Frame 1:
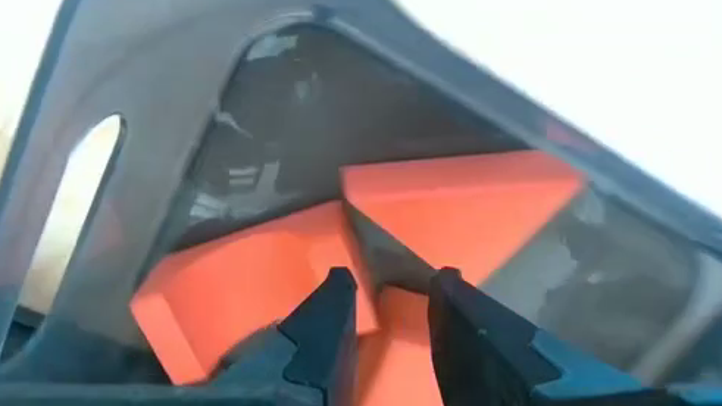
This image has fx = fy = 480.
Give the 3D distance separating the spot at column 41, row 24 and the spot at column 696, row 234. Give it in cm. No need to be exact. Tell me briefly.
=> Just about 21 centimeters.
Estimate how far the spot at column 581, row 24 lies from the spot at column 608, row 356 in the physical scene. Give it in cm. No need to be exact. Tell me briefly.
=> Around 12 centimeters.
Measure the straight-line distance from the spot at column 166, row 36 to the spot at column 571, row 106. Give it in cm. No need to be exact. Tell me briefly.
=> About 12 centimeters, straight-line.
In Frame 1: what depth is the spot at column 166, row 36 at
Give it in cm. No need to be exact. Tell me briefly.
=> The depth is 12 centimeters.
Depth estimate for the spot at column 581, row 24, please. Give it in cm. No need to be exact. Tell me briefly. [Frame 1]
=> Roughly 14 centimeters from the viewpoint.
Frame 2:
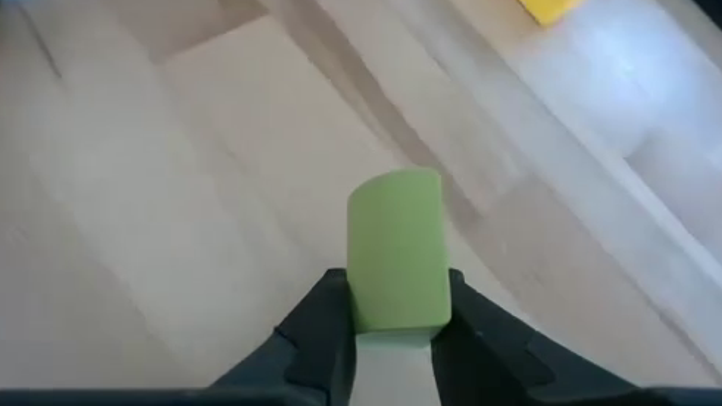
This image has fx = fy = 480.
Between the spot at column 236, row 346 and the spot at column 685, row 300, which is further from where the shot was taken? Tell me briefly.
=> The spot at column 685, row 300, by depth.
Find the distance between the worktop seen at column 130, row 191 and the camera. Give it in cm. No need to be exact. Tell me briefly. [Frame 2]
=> I'd say 13 centimeters.
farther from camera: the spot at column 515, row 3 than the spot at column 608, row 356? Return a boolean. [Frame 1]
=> False
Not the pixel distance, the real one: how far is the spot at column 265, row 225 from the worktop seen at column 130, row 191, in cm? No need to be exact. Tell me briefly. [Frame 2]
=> roughly 4 centimeters
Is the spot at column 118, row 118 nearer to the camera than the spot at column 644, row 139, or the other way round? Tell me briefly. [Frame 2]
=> The spot at column 118, row 118, by the look of it.
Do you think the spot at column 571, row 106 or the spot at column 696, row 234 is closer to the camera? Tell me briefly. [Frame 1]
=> The spot at column 571, row 106 is closer.
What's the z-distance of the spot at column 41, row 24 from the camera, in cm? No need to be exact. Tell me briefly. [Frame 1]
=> Roughly 12 centimeters from the viewpoint.
